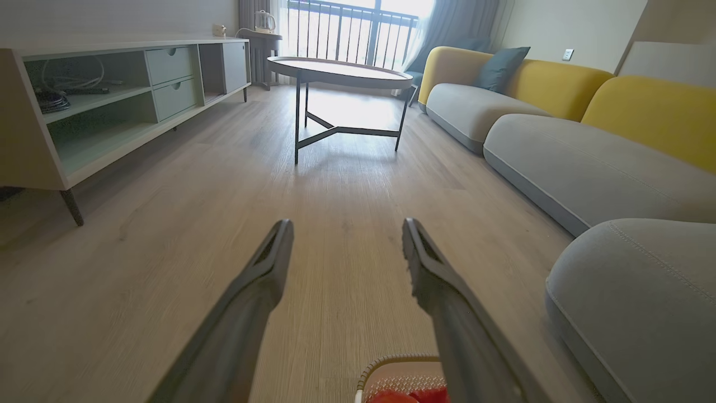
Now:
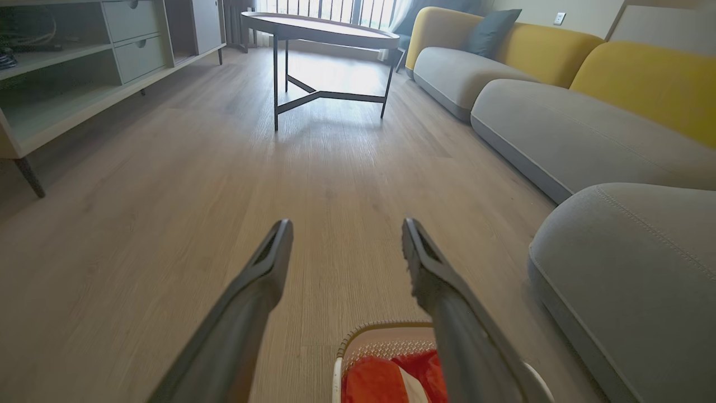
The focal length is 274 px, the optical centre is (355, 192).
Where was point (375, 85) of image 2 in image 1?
[390, 120]
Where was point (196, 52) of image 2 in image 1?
[224, 92]
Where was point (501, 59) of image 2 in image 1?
[512, 94]
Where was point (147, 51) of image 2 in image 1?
[182, 92]
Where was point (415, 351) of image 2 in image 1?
[433, 386]
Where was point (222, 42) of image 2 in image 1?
[248, 82]
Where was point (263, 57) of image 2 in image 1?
[285, 94]
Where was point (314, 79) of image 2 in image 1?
[331, 114]
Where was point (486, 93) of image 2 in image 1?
[498, 127]
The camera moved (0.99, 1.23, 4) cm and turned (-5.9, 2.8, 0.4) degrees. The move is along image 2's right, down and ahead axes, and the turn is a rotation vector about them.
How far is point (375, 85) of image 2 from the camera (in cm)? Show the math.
Same point in image 1: (390, 120)
Lens distortion: small
With the camera's turn undone = (390, 120) rotated by (5.9, -2.8, -0.4) degrees = (377, 89)
Disparity in y = 89 − 85 = 4 px, too small to triangulate
Depth ≈ 231.7 cm
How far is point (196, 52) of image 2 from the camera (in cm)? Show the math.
Same point in image 1: (224, 92)
Lens distortion: small
With the camera's turn undone = (224, 92) rotated by (5.9, -2.8, -0.4) degrees = (200, 57)
Disparity in y = 57 − 52 = 5 px, too small to triangulate
Depth ≈ 169.6 cm
